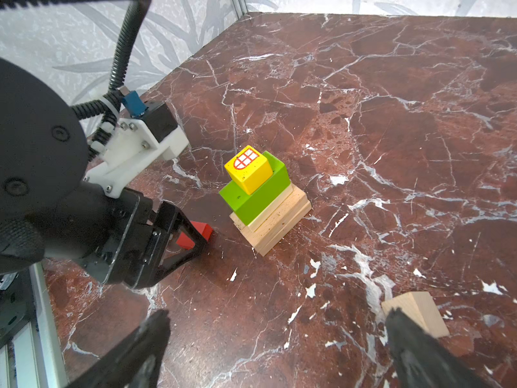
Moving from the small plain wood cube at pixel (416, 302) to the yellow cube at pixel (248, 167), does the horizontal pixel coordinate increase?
no
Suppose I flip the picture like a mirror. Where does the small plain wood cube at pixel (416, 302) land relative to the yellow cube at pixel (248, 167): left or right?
left
